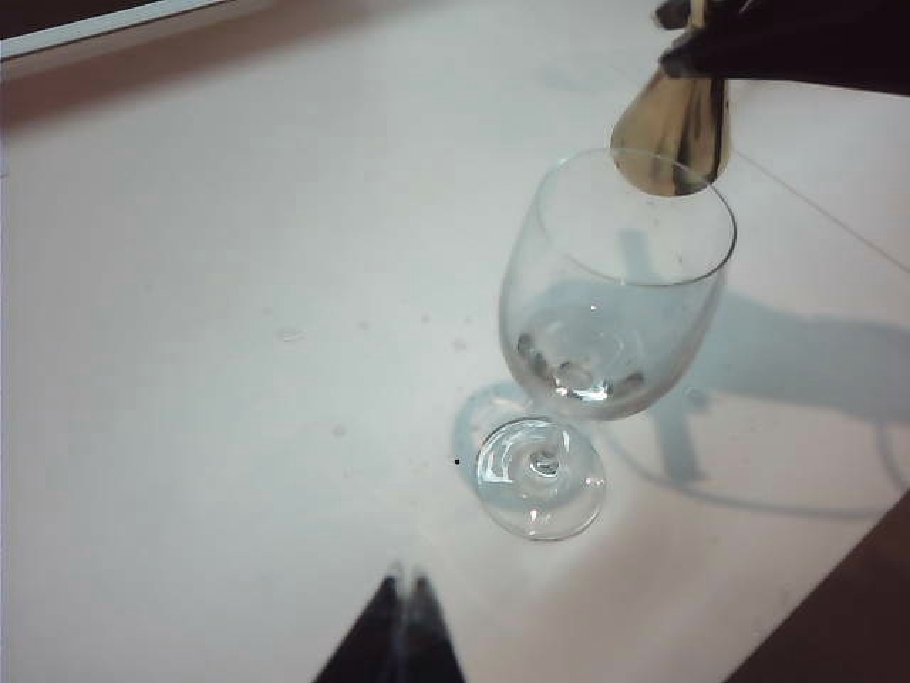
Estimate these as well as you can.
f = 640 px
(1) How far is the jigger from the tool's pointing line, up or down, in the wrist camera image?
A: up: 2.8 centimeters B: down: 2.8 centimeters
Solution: A
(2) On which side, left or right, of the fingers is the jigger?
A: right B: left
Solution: A
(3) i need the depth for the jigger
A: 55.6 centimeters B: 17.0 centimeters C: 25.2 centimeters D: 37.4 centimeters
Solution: C
